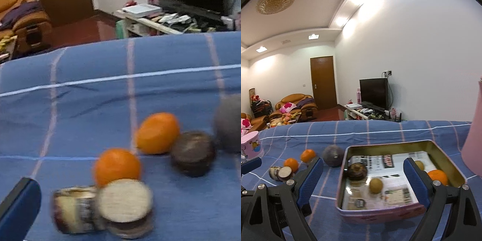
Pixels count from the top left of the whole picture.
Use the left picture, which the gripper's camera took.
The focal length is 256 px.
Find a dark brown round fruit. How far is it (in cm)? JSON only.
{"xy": [192, 153], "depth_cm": 19.3}
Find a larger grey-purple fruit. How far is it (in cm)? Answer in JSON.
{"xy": [239, 123], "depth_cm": 19.1}
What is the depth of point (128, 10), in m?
2.049
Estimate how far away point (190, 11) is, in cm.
165.8
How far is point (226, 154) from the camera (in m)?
0.212
